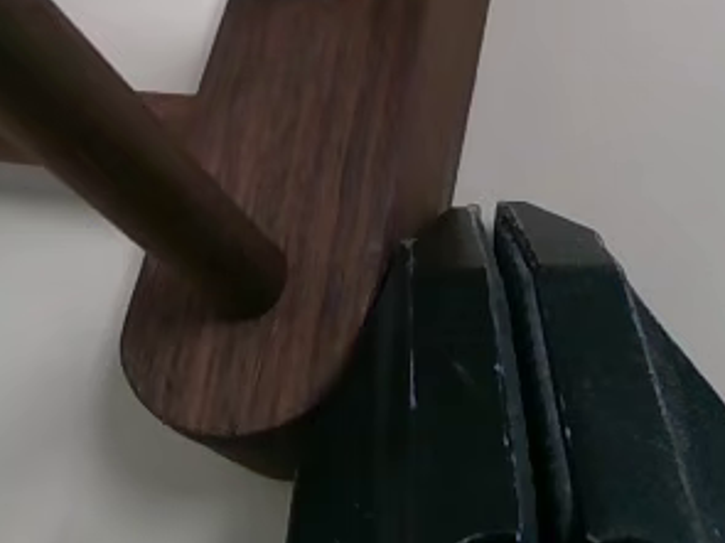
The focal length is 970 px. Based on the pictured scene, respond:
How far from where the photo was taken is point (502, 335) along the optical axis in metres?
0.071

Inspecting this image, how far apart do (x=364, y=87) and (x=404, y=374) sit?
1.37 inches

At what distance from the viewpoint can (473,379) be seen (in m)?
0.068

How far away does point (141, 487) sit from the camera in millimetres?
102

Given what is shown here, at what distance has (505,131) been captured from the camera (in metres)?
0.108

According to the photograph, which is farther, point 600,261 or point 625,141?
point 625,141

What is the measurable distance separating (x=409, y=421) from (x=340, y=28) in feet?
0.155

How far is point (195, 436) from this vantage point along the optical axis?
0.279 ft

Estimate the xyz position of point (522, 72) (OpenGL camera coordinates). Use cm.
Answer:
(1.9, 2.3, -11.1)

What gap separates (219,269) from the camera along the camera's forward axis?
0.079 metres

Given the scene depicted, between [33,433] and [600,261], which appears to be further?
[33,433]

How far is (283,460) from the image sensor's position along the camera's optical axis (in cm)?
9.3

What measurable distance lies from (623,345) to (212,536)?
49 millimetres

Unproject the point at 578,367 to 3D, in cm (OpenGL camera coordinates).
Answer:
(1.5, -0.7, -6.7)

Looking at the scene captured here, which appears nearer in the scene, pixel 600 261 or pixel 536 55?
pixel 600 261

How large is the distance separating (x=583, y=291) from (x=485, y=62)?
48 millimetres

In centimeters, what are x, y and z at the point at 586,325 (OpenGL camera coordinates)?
(1.6, -0.4, -7.0)

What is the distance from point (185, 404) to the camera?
0.085 metres

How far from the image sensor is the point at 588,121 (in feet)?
0.348
